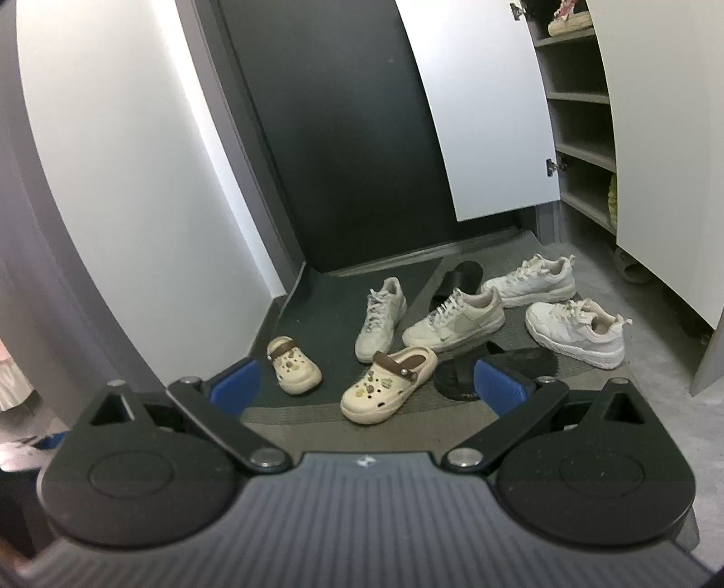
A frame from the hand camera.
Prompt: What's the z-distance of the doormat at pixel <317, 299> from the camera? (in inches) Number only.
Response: 49.6

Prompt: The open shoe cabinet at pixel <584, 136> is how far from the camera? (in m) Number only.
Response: 0.876

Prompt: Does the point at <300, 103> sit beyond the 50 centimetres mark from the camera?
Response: yes

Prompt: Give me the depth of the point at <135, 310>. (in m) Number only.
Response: 0.581

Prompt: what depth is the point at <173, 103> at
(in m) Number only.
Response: 0.804

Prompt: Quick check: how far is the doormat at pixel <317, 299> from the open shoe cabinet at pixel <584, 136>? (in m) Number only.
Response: 1.131

